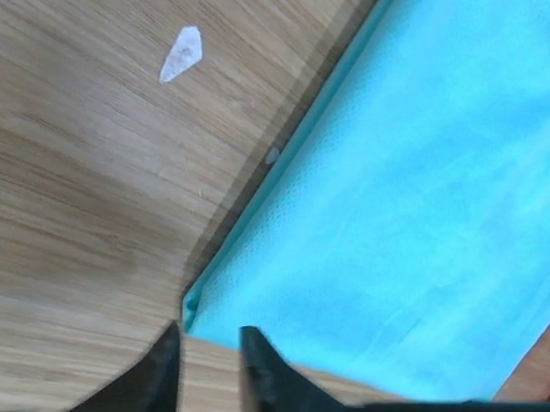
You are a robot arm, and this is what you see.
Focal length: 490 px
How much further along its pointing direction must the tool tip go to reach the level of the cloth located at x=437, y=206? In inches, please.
2.7

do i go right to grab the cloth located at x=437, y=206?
yep

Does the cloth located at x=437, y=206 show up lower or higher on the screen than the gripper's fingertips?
higher

